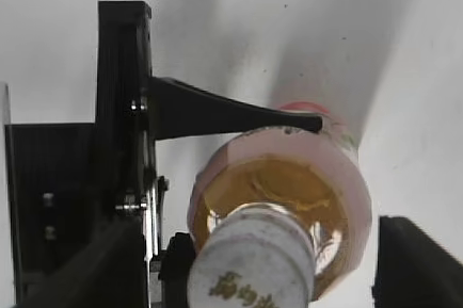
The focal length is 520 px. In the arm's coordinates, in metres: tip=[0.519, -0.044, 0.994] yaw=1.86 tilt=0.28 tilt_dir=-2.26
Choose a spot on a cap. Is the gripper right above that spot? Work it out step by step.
Cap: at (250, 278)
Spot straight below the gripper: (260, 257)
Gap right in the image ~ -0.001 m
Gap up in the image ~ -0.004 m
Image right, in the arm's axes = (cos(yaw), sin(yaw)) = (cos(1.86), sin(1.86)) = (-0.285, 0.958)
Image up, in the arm's axes = (-sin(yaw), cos(yaw)) = (-0.958, -0.285)
Move = gap right * image right + gap up * image up = -0.001 * (-0.285, 0.958) + (-0.004) * (-0.958, -0.285) = (0.004, 0.000) m
New position = tip + move = (0.519, -0.044) + (0.004, 0.000) = (0.523, -0.044) m
Length of the move = sqrt(0.004**2 + 0.000**2) = 0.004 m
Lined up (within 0.02 m)? 0.004 < 0.02, so yes
